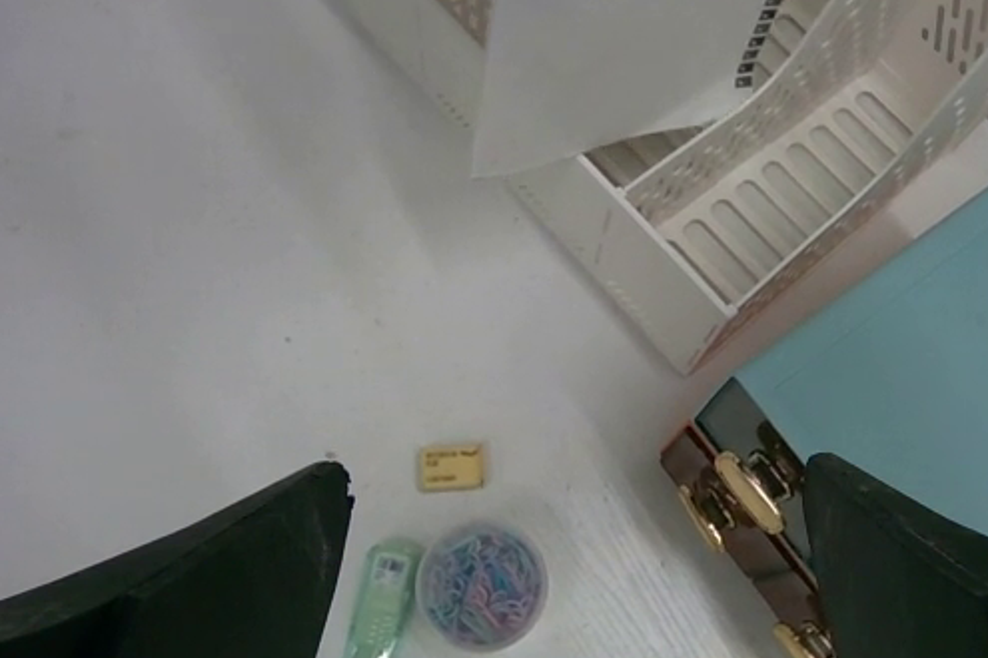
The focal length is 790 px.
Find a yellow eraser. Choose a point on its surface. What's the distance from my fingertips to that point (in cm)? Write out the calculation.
Where the fingertips would meet: pixel (574, 476), depth ≈ 14.9 cm
Yellow eraser: pixel (450, 467), depth ≈ 41.1 cm
Ahead = object depth - fingertip depth = 41.1 - 14.9 = 26.2 cm
Right of the fingertips ≈ -7.4 cm
Down from the fingertips ≈ 2.9 cm
Straight-line distance = √(ahead² + right² + down²) = √(26.2² + (-7.4)² + 2.9²) = 27.4 cm
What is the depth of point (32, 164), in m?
0.446
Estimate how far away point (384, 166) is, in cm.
47.4
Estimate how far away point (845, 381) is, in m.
0.305
